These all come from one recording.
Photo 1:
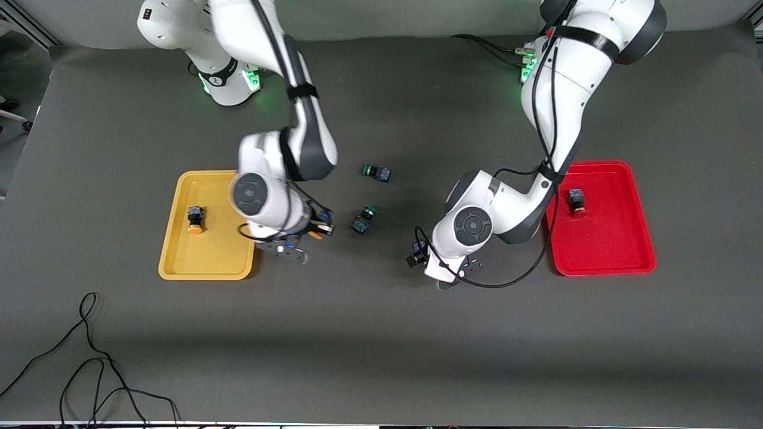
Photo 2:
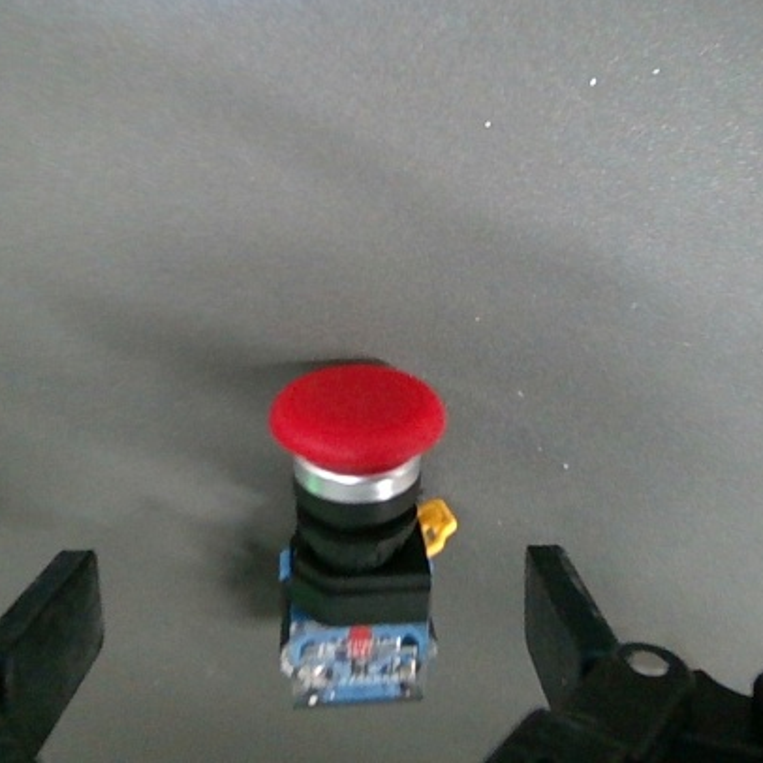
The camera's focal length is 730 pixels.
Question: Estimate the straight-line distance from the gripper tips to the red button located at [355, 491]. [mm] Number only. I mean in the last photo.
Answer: 31

